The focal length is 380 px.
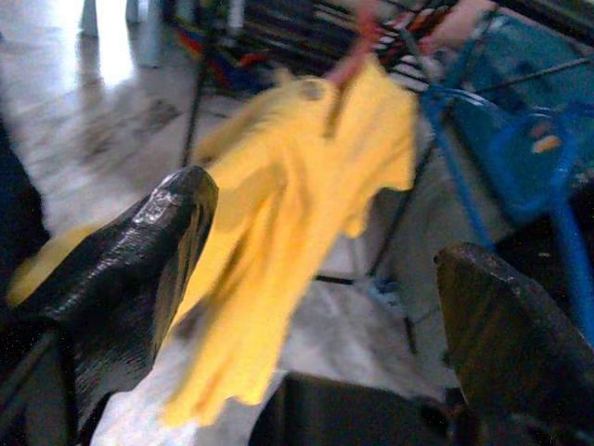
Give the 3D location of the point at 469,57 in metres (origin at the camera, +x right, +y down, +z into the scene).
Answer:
(0.427, -0.395, 0.925)

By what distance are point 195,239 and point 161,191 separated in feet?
0.040

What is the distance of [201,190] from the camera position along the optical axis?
0.276ft

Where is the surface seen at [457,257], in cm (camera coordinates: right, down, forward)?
(3.9, 1.0, 9.0)

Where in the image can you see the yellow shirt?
[297,187]

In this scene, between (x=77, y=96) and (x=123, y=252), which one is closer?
(x=123, y=252)

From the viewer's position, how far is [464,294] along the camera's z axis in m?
0.085

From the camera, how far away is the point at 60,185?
90.9 cm

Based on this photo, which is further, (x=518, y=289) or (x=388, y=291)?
(x=388, y=291)

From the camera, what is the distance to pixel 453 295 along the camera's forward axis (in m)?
0.090

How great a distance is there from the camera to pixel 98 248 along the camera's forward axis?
0.062 metres

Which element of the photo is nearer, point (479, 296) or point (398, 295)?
point (479, 296)

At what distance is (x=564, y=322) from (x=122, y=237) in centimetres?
8.0

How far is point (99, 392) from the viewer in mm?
61

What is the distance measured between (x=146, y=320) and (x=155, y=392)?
80.0cm

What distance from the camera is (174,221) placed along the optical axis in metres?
0.070

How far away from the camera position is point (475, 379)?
0.078 metres

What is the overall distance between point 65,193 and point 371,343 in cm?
84.2
